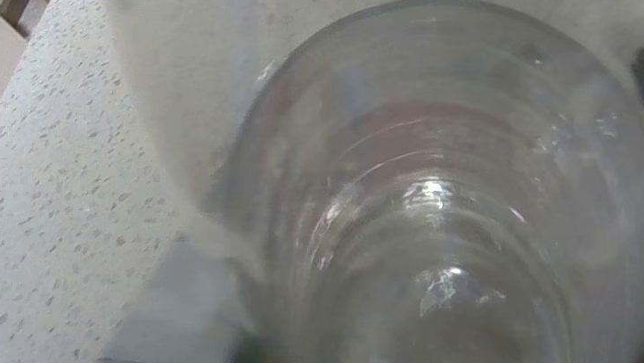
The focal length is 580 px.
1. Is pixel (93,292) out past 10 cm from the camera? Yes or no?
yes
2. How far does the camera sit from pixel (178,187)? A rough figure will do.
28 cm
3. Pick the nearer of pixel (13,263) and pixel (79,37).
pixel (13,263)
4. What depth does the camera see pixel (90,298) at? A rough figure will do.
26 cm
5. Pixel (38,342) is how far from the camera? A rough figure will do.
26 cm
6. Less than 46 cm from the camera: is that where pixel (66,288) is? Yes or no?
yes
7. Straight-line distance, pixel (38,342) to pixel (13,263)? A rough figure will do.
5 cm
